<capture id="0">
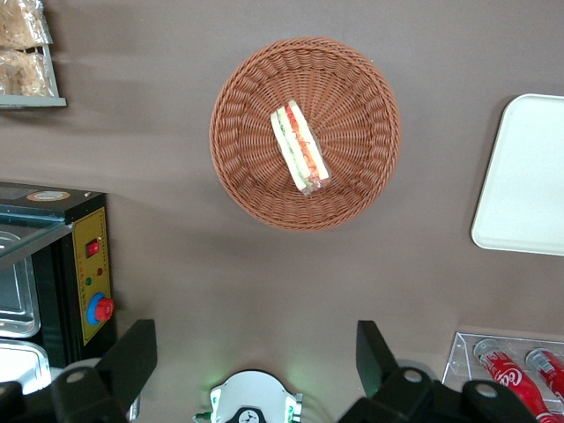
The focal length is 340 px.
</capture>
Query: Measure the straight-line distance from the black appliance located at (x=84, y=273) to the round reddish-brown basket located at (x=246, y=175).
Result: 32.3 cm.
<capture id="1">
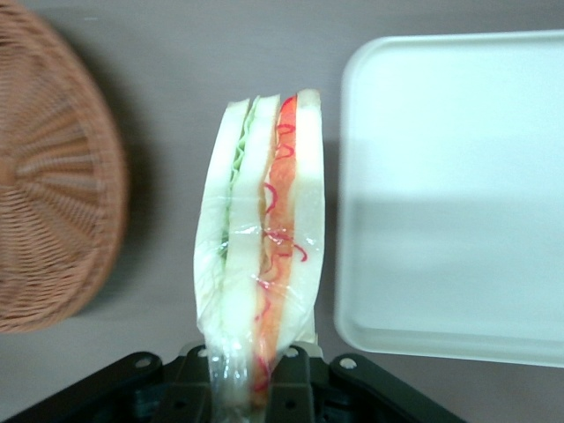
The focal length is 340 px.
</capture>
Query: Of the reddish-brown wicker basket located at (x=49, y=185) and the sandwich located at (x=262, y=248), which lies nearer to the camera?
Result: The sandwich.
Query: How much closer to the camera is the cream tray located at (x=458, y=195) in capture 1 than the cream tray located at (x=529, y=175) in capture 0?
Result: 30.0 cm.
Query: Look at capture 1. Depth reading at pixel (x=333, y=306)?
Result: 32.0 cm.
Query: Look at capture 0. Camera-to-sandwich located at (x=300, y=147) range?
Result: 49.2 cm.
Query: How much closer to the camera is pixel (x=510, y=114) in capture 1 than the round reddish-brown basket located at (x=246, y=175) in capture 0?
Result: 32.5 cm.
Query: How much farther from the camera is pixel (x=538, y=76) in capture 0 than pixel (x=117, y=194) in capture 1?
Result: 27.4 cm.
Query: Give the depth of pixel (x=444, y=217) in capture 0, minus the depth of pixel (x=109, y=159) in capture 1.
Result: 35.7 cm.
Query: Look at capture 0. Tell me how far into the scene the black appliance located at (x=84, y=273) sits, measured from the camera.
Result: 58.0 cm.
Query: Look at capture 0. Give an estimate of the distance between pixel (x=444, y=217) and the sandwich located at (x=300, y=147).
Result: 30.8 cm.
